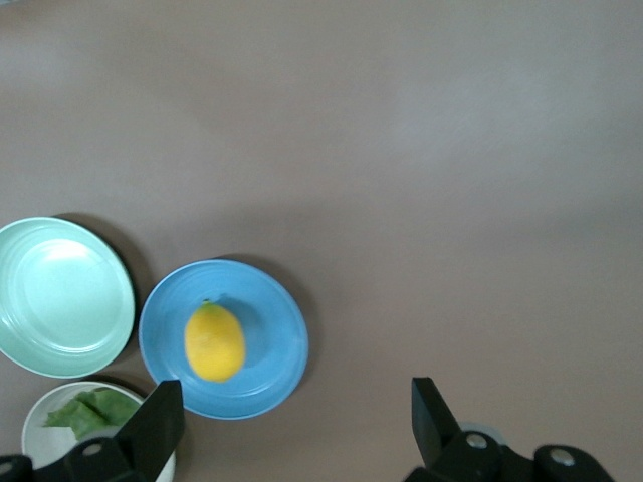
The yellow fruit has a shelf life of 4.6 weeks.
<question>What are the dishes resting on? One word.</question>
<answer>Table</answer>
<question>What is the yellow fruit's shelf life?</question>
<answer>The yellow fruit's shelf life is 4.6 weeks.</answer>
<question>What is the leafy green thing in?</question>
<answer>A white bowl</answer>
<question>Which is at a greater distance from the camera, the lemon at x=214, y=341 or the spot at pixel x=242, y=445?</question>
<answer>spot at pixel x=242, y=445</answer>
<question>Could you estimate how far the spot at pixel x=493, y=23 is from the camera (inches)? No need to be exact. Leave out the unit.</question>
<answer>15</answer>
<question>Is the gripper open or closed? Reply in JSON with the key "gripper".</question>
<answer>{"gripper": "open"}</answer>
